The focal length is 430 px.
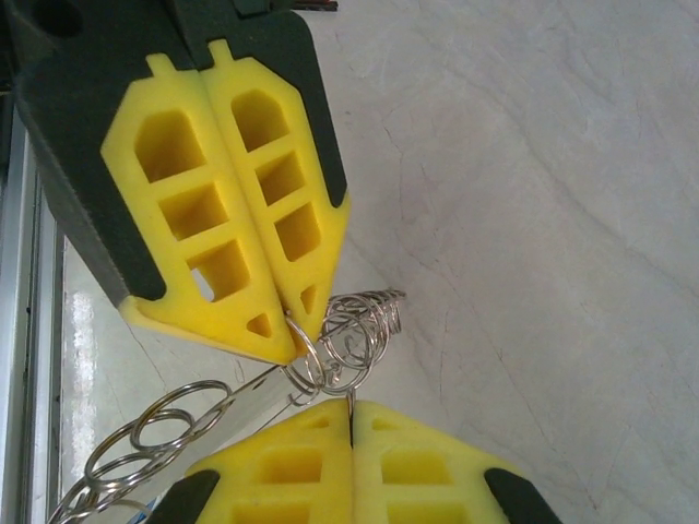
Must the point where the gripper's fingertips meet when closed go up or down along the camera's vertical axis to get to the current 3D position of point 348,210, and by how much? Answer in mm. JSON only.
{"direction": "up", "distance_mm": 47}

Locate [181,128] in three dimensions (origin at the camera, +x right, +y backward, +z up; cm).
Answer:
(-2.8, -7.3, 2.3)

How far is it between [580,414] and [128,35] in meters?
0.303

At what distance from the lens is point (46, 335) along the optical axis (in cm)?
23.4

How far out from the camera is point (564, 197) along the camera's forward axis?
1.129 feet

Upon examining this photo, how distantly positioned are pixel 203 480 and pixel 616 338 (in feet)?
1.039

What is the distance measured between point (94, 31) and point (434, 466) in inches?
3.37

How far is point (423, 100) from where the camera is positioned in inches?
14.21

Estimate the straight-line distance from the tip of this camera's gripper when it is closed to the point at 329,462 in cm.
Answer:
2.7

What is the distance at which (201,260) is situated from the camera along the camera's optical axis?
0.081 meters

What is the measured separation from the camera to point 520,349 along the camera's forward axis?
28.1 centimetres

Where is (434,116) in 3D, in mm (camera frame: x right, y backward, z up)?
(75, -356, 122)

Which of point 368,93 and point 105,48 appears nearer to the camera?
point 105,48

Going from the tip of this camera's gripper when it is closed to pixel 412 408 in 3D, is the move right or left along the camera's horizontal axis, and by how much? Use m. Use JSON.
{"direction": "right", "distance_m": 0.038}

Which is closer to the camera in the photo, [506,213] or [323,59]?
[506,213]

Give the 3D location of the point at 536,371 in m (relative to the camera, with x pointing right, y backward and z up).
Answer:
(0.124, -0.276, -0.070)

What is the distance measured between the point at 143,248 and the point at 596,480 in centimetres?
29.1

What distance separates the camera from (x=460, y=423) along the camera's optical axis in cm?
25.4

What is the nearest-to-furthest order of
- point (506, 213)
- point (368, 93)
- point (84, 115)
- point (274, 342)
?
point (84, 115) < point (274, 342) < point (506, 213) < point (368, 93)

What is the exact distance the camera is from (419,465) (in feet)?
0.232

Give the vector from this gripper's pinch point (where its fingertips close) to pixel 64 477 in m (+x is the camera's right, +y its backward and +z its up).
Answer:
(-0.138, -0.115, -0.070)

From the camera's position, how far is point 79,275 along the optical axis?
0.250 meters

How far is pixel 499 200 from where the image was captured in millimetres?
330

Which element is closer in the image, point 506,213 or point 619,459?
point 619,459

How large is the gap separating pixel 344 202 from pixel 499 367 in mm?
218

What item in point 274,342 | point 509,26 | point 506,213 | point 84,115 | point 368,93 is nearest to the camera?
point 84,115

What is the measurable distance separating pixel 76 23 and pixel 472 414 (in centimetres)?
25.9
